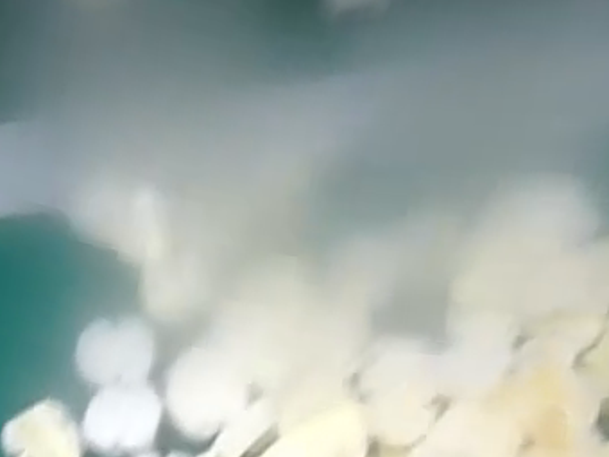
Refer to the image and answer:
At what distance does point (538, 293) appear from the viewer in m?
0.35

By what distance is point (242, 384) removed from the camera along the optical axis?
1.106ft

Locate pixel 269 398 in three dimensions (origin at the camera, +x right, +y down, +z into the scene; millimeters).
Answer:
(-12, 57, 332)

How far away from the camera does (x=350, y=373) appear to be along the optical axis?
13.23 inches

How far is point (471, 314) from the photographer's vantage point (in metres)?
0.35

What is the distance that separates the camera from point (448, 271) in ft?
1.18

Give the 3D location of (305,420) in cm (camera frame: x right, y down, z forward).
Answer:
(0.0, 6.2, 32.5)

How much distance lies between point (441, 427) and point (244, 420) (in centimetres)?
6.4

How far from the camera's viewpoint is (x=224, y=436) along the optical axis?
0.33 m

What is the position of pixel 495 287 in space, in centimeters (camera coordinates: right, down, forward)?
(6.6, 2.1, 35.4)

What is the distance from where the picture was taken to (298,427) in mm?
323

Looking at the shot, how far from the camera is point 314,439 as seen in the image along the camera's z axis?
32.2cm

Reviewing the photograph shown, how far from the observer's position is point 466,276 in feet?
1.17
